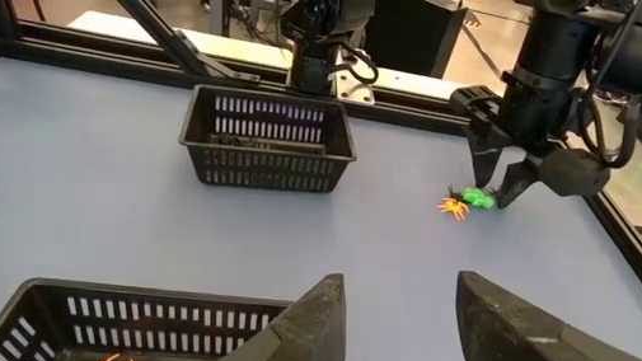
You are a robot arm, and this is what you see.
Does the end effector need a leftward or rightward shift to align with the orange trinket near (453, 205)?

right

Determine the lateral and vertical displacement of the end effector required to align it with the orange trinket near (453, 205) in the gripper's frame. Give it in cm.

right: 9.3 cm and down: 8.2 cm

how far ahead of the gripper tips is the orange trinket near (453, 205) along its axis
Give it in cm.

33.8 cm

